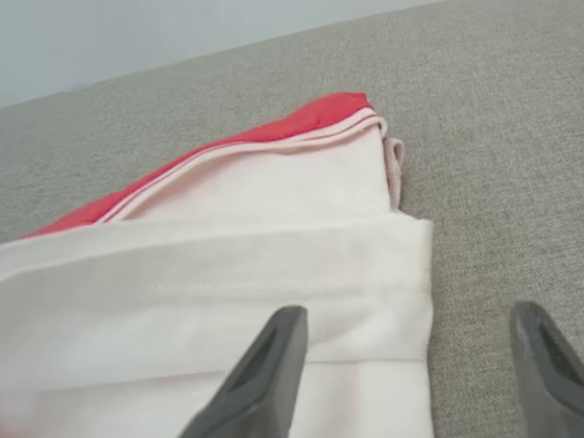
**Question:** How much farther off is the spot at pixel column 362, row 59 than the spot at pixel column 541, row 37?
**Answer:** roughly 1.6 inches

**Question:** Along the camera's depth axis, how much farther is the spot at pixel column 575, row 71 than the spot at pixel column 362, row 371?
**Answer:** roughly 3.4 inches

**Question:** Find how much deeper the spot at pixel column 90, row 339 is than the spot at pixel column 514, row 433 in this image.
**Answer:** roughly 1.6 inches

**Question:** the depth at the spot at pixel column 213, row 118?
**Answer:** roughly 11.5 inches

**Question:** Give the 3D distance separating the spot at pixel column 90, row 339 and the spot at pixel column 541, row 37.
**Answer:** roughly 9.8 inches

